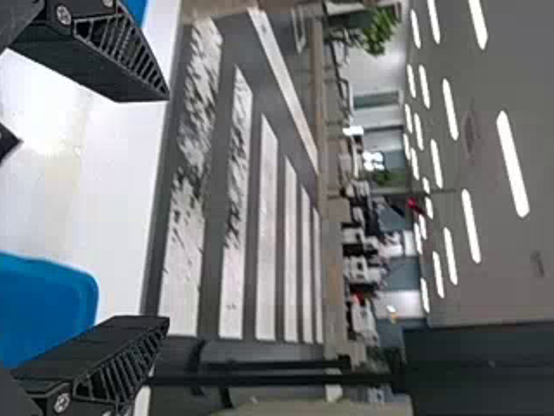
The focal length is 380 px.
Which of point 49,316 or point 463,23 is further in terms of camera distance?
point 463,23

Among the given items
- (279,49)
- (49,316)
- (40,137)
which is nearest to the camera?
(49,316)

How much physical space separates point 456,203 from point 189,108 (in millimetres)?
6672

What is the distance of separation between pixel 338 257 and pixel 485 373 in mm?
6227

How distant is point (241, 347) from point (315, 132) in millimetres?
5193

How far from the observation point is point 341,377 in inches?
55.49

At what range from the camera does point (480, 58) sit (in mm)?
5097

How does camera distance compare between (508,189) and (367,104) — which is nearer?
(508,189)

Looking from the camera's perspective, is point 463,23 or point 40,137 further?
point 463,23

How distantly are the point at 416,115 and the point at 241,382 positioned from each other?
8.247m

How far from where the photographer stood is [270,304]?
3.644 m

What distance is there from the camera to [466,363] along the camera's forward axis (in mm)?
1320

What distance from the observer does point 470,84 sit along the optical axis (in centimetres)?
571.3

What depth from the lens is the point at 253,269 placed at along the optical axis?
325.7 cm

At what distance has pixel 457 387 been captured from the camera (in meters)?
1.312

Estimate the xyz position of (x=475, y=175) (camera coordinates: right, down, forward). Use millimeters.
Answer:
(3248, -525, 5896)

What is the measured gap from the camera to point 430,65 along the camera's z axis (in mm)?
7645

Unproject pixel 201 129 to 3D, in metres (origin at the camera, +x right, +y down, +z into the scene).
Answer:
(-0.491, -0.521, 2.528)

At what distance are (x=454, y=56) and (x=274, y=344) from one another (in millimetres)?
5943

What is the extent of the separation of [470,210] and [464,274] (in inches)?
64.50

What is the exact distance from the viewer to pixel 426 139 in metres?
8.569

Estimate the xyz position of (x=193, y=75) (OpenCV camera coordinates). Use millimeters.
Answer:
(-540, -862, 2486)

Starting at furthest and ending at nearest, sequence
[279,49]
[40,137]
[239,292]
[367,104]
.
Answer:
[367,104] → [279,49] → [239,292] → [40,137]
